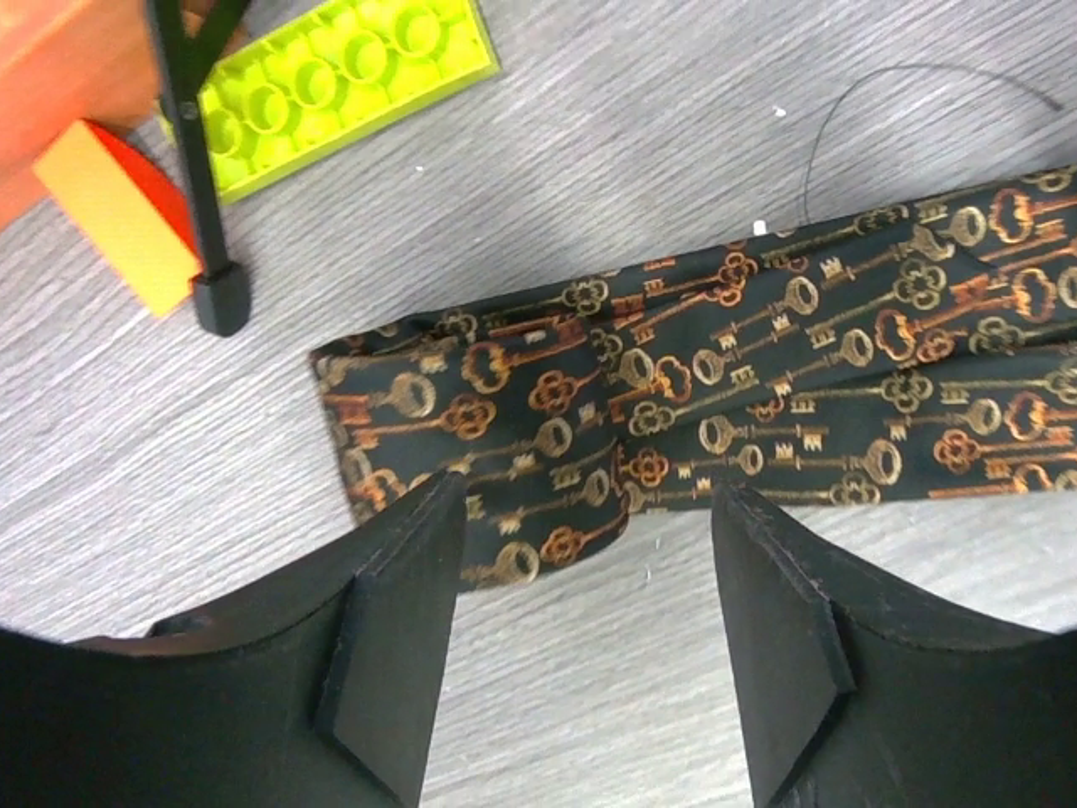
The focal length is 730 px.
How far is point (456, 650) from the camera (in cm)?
23.5
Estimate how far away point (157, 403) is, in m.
0.24
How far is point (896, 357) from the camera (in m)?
0.18
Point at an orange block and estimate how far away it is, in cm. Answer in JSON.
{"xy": [113, 192], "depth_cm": 20.8}
